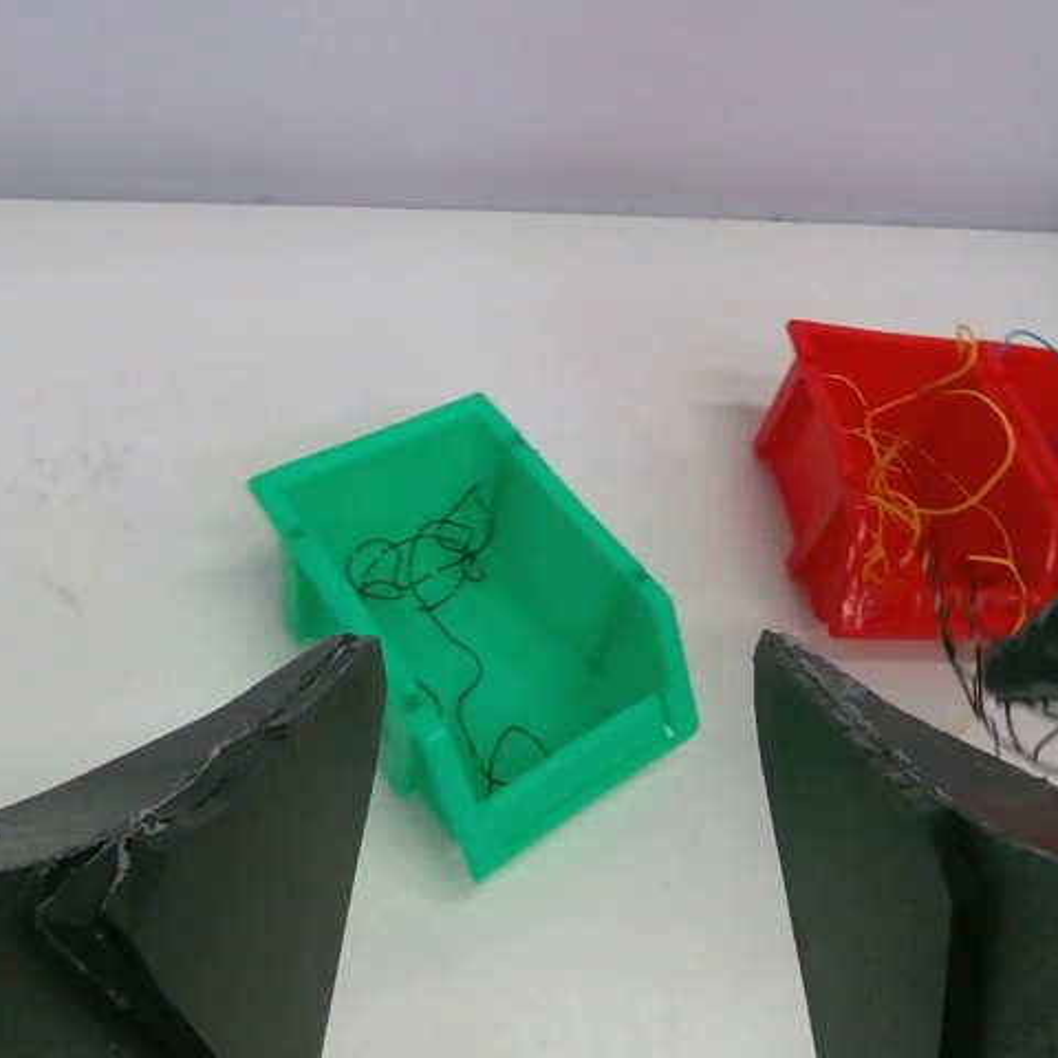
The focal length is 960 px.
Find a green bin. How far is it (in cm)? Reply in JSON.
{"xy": [450, 556], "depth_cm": 48.3}
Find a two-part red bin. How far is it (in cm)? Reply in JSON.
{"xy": [1021, 373], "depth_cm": 58.2}
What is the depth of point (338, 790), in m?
0.122
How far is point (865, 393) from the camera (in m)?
0.571
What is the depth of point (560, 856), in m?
0.405
